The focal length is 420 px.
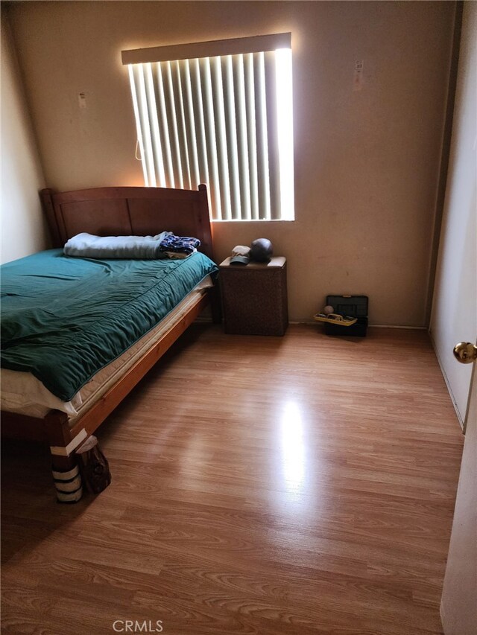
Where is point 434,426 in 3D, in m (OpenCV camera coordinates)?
(0.99, 0.55, 2.12)

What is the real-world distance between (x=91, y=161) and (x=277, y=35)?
171 centimetres

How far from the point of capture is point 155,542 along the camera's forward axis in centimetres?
161

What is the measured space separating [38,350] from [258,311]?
1780 mm

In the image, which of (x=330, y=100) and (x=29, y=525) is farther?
(x=330, y=100)

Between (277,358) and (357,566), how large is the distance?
158cm

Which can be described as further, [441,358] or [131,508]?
[441,358]

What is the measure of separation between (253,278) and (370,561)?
2023mm

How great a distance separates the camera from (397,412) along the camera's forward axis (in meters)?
2.26

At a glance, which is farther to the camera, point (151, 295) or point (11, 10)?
point (11, 10)

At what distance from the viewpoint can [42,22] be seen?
3.14 m

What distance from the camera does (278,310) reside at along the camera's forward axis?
3168 mm

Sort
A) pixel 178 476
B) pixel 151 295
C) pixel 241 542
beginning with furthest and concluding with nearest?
pixel 151 295, pixel 178 476, pixel 241 542

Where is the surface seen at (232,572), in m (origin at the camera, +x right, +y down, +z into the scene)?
(-0.02, 0.89, 1.47)

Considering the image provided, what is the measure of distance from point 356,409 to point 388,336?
1032 millimetres

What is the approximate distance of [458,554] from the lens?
1.11 meters

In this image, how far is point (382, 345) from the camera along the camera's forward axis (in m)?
3.00

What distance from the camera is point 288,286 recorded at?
3.38 m

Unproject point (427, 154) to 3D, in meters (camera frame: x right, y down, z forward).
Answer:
(1.27, -1.10, 2.83)

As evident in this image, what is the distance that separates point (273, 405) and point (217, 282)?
1357mm

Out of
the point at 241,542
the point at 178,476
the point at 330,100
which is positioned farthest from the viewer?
the point at 330,100

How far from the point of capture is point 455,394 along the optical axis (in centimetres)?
229

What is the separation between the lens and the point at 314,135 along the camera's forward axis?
9.75ft
